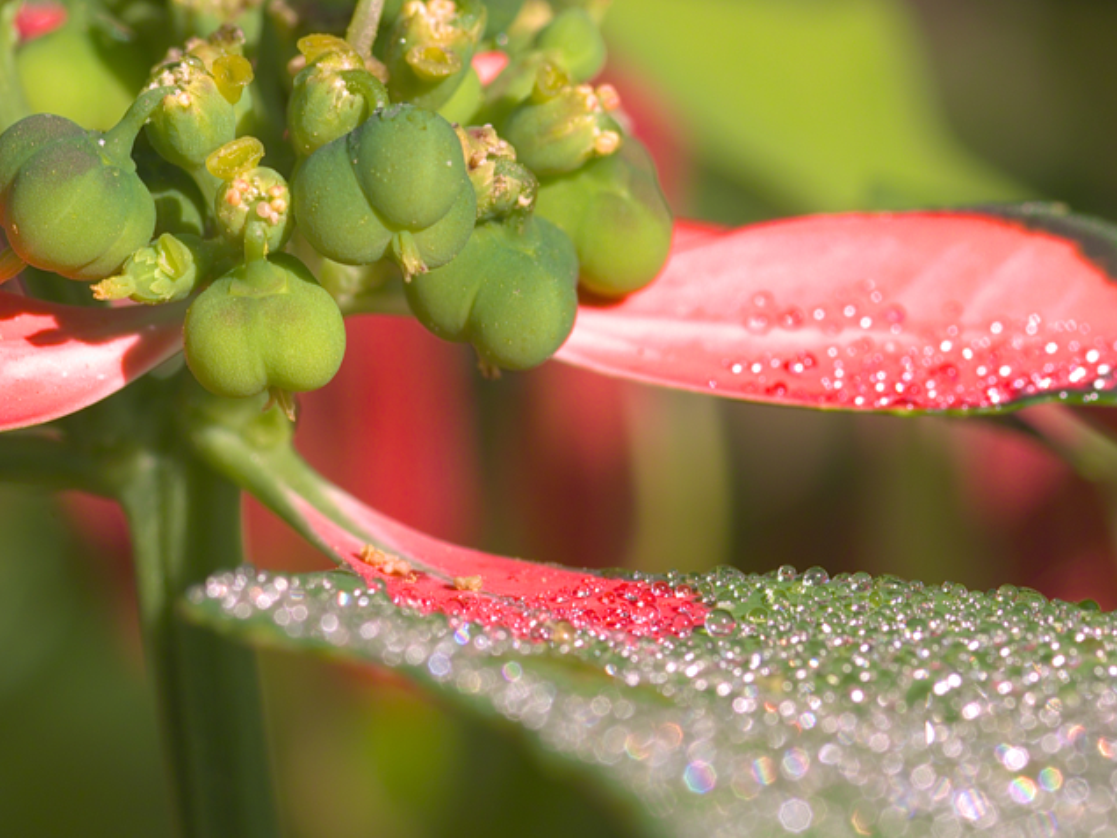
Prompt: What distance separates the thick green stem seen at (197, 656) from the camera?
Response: 3.2 inches

